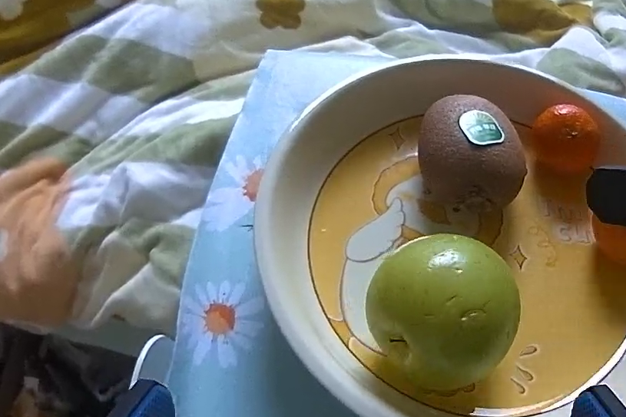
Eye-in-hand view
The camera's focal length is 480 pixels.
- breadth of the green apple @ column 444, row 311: 5 cm
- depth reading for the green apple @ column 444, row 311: 14 cm
